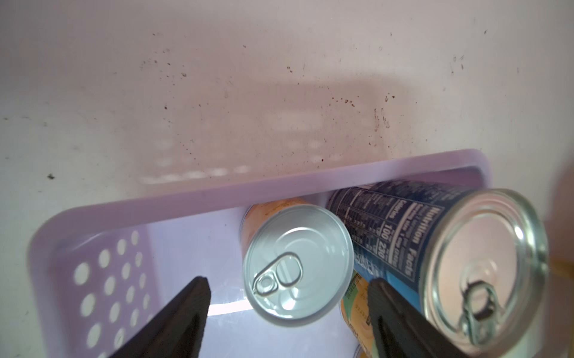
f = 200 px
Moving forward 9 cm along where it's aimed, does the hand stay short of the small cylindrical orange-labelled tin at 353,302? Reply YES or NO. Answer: NO
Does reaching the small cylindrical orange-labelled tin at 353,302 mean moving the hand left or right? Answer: Right
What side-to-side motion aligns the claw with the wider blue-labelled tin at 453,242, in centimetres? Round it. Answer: Right 8 cm
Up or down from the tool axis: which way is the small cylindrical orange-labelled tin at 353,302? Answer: Down
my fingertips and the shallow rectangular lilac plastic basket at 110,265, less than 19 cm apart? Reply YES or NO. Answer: YES
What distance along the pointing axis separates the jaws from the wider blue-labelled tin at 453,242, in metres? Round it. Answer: 0.01 m
